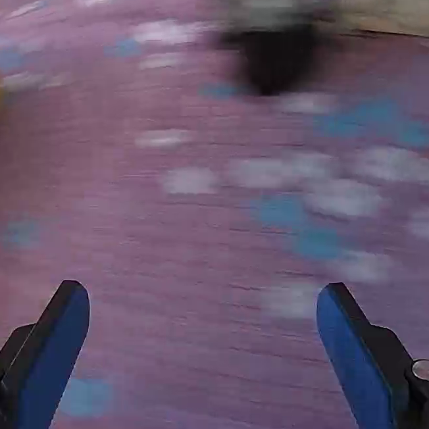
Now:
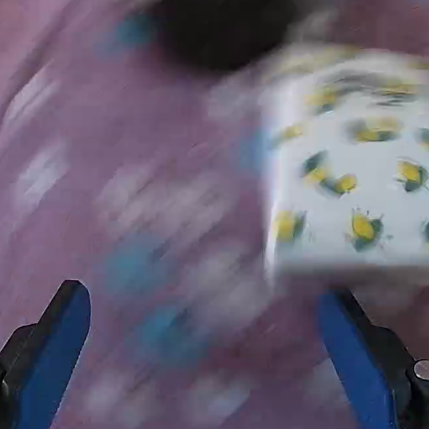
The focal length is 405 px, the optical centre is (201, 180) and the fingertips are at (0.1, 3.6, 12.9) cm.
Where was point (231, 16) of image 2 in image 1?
[297, 45]
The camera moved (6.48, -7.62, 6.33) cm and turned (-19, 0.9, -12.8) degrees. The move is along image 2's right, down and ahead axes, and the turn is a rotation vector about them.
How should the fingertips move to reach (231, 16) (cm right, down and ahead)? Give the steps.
In image 1: (297, 45)
Lens distortion: too large to triangulate
Depth ≈ 12.1 cm
Right of the camera ≈ 1.0 cm
Down from the camera ≈ -5.2 cm
Offset = (right, down, depth) - fingertips = (1.0, -5.2, 12.1) - (0.1, 3.6, 12.9) = (0.9, -8.8, -0.8) cm
Would the fingertips close on that exact spot? no
